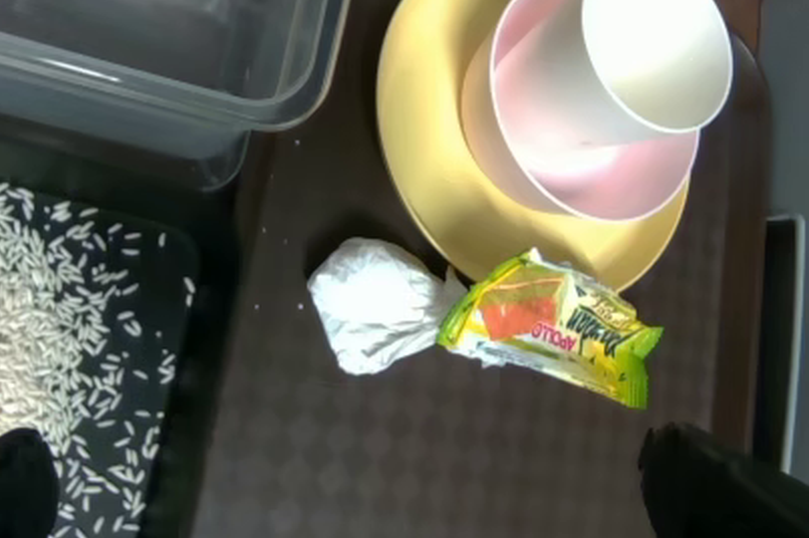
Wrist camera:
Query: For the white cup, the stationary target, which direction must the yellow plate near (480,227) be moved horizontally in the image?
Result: right
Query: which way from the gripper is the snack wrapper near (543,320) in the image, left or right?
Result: right
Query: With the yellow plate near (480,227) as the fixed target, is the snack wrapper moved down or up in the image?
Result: up
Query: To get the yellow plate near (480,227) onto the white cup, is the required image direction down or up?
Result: up
